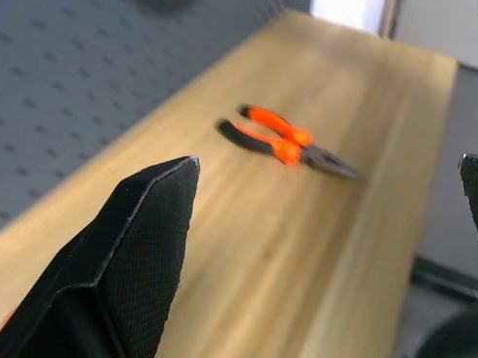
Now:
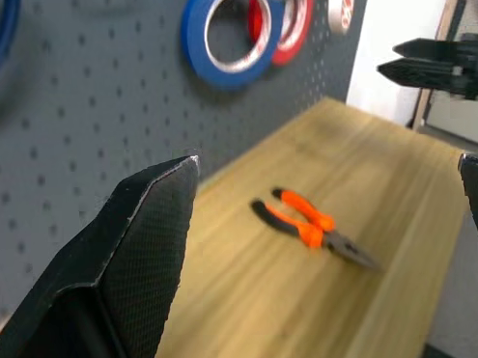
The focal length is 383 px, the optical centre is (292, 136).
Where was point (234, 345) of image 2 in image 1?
[213, 272]
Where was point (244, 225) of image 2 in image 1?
[212, 147]
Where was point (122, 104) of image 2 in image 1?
[34, 5]
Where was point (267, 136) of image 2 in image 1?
[227, 54]
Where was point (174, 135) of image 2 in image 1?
[114, 49]
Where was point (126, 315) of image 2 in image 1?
on the gripper
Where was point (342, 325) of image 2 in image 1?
[329, 238]
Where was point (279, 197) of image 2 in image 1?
[247, 115]
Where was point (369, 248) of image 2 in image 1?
[350, 159]
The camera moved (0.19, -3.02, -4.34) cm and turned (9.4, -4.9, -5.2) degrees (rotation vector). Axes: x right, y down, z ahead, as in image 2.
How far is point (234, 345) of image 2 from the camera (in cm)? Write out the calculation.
In image 1: (213, 272)
Lens distortion: small
With the camera's turn undone = (213, 272) rotated by (-9.4, 4.9, 5.2) degrees = (227, 338)
Shift in x = 227 - 234 = -7 px, too small to triangulate
Depth by eye ≈ 30.8 cm
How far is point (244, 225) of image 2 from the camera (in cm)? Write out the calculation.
In image 1: (212, 147)
Lens distortion: small
With the camera's turn undone = (212, 147) rotated by (-9.4, 4.9, 5.2) degrees = (241, 204)
Shift in y = 204 - 225 = -21 px
Pixels from centre = 204 - 136 = 68 px
Depth = (focal length × move down - pixels from centre × move ahead) / shift = (383 × (-3.02) - 68 × (-4.34)) / (-21) = (-1156.66 - (-295.12)) / (-21) = -861.54 / (-21) = 41.0 cm
